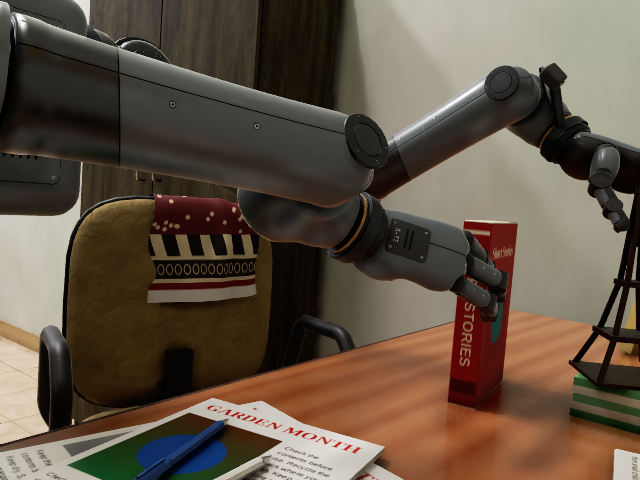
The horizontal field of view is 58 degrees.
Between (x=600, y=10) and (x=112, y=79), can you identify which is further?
(x=600, y=10)

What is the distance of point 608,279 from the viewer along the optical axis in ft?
4.70

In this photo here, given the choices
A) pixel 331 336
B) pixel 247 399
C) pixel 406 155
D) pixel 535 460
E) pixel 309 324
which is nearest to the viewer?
pixel 535 460

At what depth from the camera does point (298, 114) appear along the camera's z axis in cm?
38.6

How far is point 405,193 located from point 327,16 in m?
0.63

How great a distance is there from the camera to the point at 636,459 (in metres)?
0.53

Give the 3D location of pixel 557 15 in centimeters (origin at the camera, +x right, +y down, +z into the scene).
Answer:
(61.6, -58.2, 150.1)

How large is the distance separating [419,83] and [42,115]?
158.0 cm

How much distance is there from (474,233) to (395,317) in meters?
1.19

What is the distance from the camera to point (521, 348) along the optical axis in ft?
3.15

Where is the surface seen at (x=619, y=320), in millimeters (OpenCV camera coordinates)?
(327, 88, 632)

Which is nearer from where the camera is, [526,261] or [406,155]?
[406,155]

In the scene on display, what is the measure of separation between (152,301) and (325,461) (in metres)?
0.89

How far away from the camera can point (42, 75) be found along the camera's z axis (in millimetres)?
281

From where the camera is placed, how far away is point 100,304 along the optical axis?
48.14 inches

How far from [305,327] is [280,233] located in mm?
891

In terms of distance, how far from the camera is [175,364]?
50.88 inches

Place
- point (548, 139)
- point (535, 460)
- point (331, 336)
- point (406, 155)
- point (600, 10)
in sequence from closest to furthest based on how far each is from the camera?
point (535, 460)
point (548, 139)
point (406, 155)
point (331, 336)
point (600, 10)

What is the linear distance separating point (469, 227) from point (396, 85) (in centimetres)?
124.5

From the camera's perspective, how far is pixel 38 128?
0.29 metres

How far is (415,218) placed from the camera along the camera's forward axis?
536mm

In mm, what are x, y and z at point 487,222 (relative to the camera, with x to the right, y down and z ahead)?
(184, -19, 637)
